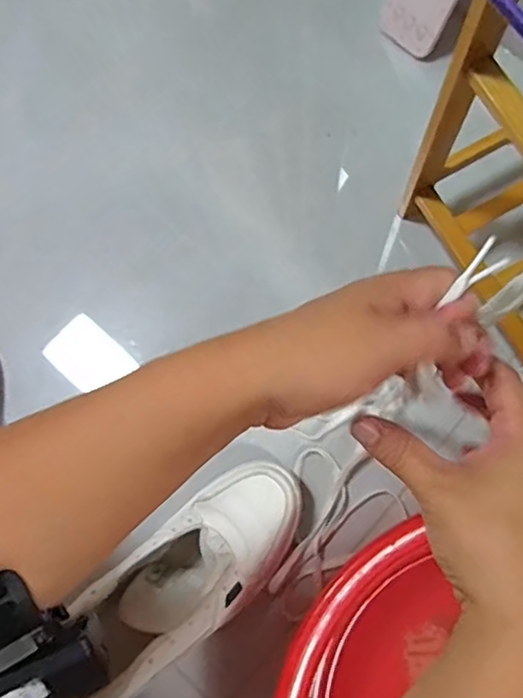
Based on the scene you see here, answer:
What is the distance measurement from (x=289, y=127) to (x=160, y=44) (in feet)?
0.572

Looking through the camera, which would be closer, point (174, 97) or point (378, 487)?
point (378, 487)

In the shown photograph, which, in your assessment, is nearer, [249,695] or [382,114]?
[249,695]

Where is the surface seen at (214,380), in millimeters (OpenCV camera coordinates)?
(-19, 13, 257)

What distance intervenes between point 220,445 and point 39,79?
2.077ft

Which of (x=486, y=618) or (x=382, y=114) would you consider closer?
(x=486, y=618)

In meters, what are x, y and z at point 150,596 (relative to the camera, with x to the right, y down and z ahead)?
(-0.096, 0.218, 0.550)

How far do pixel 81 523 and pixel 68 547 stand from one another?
1.1 cm

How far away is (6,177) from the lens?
0.726 meters

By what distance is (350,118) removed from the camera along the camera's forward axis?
0.713 m

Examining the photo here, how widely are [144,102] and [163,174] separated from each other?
0.086m

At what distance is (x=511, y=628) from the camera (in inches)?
9.38

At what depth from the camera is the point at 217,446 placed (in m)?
0.282

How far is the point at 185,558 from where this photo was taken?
0.595 m

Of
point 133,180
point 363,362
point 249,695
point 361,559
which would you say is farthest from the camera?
point 133,180

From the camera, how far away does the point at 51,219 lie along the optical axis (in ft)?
2.279

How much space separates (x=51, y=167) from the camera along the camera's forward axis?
28.15 inches

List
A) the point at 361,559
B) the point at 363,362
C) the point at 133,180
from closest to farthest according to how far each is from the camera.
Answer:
1. the point at 363,362
2. the point at 361,559
3. the point at 133,180

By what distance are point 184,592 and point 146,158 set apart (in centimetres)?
45.7

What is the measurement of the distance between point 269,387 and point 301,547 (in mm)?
381

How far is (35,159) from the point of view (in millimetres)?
721

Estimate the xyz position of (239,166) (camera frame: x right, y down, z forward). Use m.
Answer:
(-0.024, -0.206, 0.705)

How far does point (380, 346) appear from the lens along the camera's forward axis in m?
0.244
